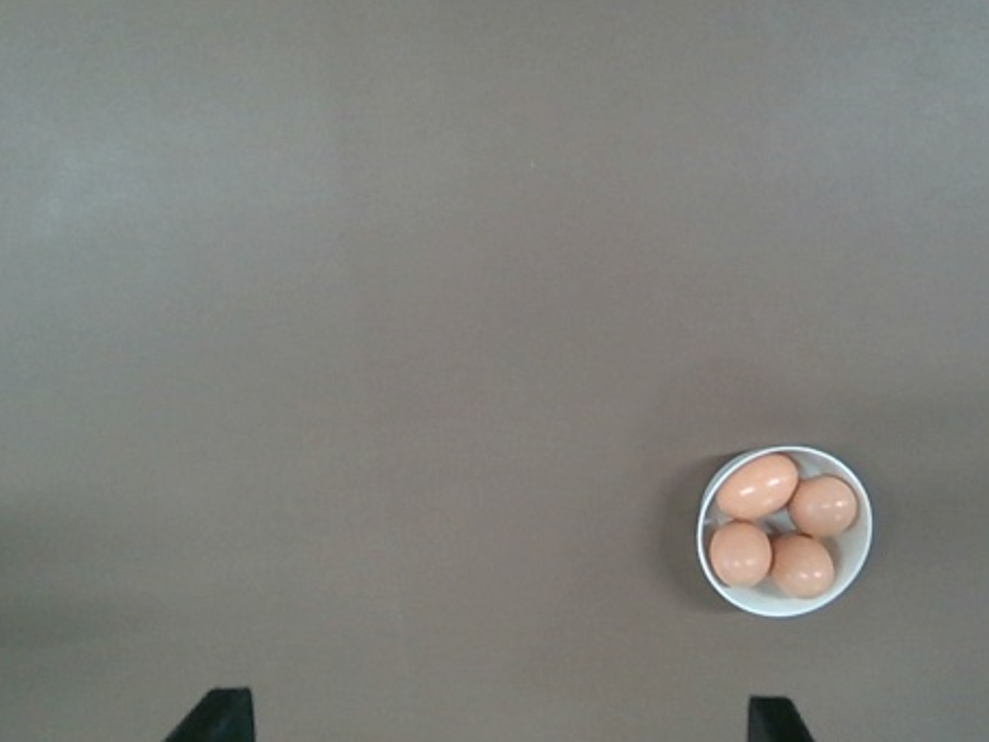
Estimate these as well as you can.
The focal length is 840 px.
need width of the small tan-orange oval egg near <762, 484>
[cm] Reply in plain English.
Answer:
3.6 centimeters or so.
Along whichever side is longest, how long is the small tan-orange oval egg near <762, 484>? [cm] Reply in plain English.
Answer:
My estimate is 5.7 centimeters.
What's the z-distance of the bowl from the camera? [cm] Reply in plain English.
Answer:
I'd estimate 57.4 centimeters.
